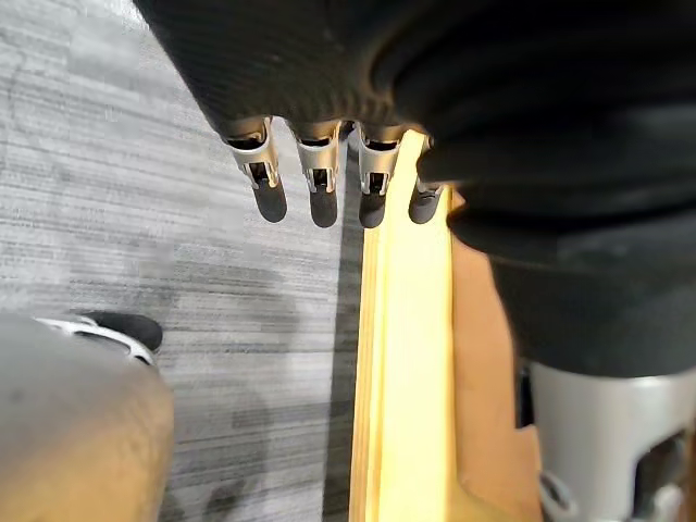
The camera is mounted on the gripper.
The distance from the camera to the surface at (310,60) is 64mm.
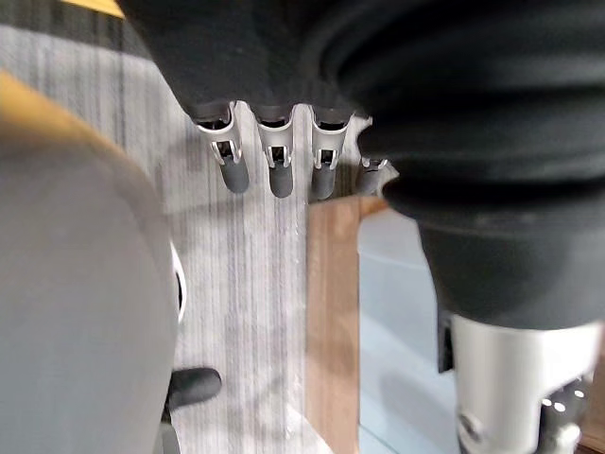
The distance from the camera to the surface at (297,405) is 646mm.
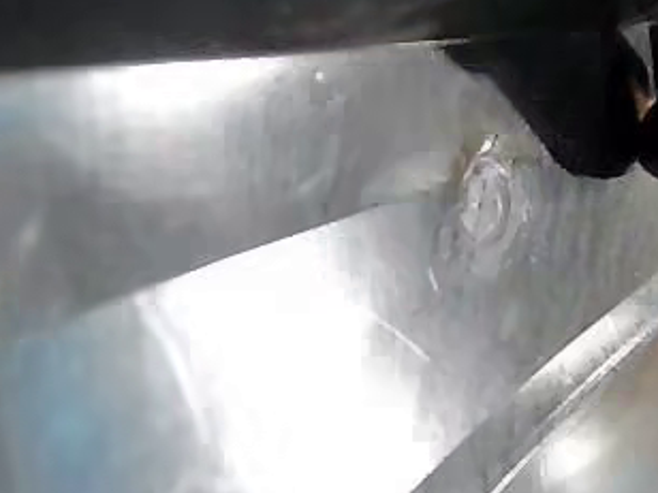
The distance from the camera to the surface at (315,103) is 89mm.
